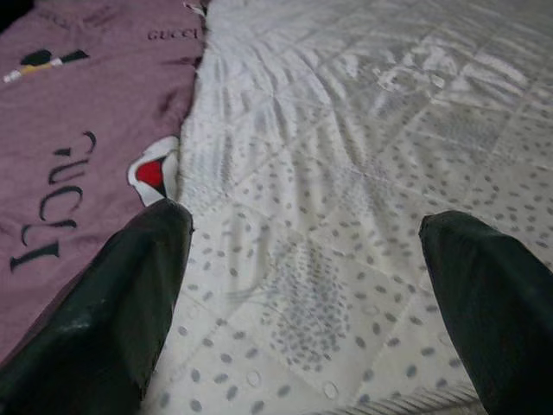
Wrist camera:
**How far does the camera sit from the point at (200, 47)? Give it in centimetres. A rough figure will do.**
approx. 64 centimetres

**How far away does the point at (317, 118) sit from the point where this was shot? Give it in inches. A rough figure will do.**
approx. 18 inches

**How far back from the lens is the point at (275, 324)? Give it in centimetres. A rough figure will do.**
approx. 25 centimetres

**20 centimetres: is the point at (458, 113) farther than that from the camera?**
yes

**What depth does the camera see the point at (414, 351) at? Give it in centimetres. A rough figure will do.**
approx. 23 centimetres

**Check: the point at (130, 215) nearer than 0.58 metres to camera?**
yes

